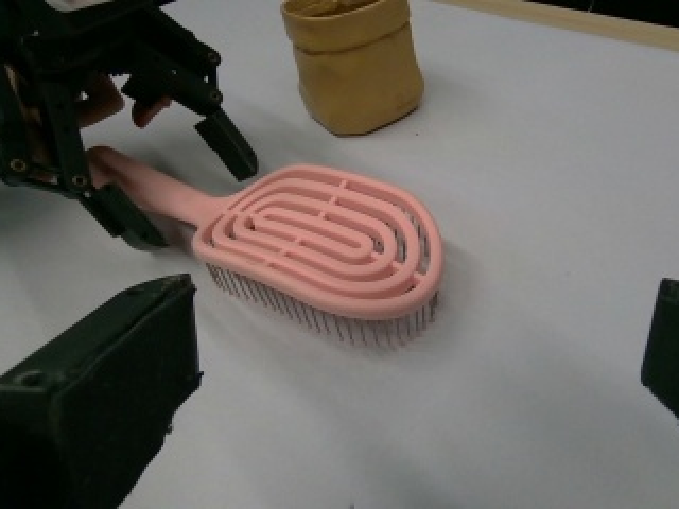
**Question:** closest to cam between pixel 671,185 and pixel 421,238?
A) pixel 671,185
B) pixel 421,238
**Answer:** B

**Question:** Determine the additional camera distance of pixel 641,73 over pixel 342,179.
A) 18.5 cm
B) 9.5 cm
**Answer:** B

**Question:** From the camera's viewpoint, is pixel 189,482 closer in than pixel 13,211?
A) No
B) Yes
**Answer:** B

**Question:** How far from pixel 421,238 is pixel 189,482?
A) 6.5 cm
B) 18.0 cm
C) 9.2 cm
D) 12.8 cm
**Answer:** D

